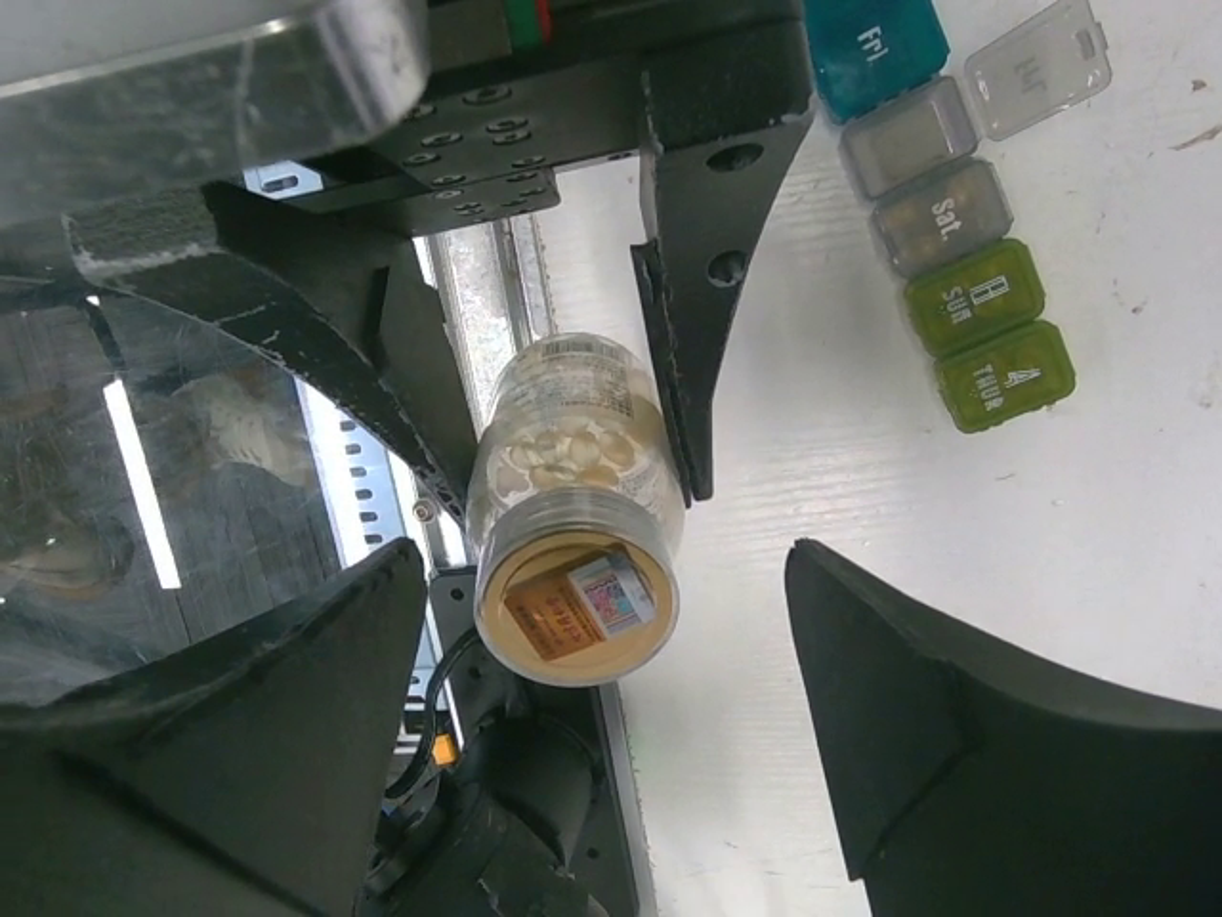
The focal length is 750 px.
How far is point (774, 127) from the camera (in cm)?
9.1
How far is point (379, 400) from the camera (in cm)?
14.7
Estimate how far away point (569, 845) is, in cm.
27.4
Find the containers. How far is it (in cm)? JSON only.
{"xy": [955, 239], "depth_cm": 24.3}
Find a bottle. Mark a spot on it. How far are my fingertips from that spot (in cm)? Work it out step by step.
Where the fingertips would meet: pixel (606, 552), depth: about 14.9 cm
Bottle: pixel (573, 507), depth: about 14.0 cm
Forward = object depth - fingertip depth = 14.0 - 14.9 = -0.9 cm
Right of the fingertips: about -0.6 cm
Down from the fingertips: about -0.9 cm
Straight-line distance = sqrt(forward^2 + right^2 + down^2) = sqrt((-0.9)^2 + (-0.6)^2 + (-0.9)^2) = 1.4 cm
